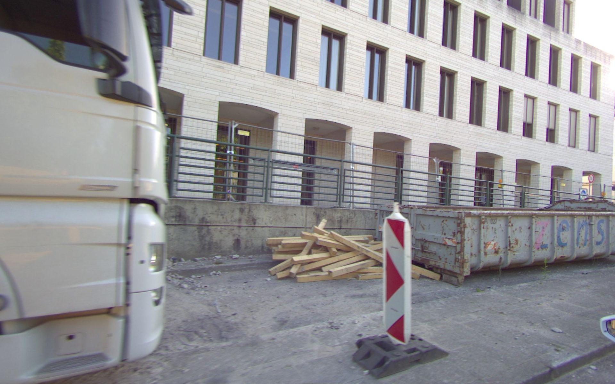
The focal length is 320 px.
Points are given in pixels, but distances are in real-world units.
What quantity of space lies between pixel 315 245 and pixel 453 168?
548 inches

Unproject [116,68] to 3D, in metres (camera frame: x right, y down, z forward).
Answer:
(-1.23, -0.77, 2.01)

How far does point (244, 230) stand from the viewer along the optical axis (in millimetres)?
6821

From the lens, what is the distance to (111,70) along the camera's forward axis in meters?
2.00

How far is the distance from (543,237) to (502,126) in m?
15.8

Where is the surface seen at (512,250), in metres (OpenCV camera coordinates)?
(3.92, 1.04, 6.10)

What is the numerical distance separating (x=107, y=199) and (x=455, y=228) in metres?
5.12

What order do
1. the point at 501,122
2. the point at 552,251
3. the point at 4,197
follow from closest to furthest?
the point at 4,197 → the point at 552,251 → the point at 501,122

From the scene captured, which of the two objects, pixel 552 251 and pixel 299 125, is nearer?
pixel 552 251

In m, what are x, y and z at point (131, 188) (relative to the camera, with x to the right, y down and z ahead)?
(-1.18, -0.04, 2.08)

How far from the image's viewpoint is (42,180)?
1.86 m

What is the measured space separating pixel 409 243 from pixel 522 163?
21408 millimetres

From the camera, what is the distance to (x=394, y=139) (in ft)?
56.8

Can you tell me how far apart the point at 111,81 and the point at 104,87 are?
6cm

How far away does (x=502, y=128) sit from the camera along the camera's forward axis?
19711mm

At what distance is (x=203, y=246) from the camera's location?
641cm

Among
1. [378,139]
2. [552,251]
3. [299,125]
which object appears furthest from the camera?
[378,139]

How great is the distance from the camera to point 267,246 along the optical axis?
263 inches

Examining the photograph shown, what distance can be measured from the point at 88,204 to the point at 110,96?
682 mm

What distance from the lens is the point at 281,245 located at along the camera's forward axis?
638cm

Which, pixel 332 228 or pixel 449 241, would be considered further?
pixel 332 228

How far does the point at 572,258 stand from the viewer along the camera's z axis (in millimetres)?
8066

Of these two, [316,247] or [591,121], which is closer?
[316,247]
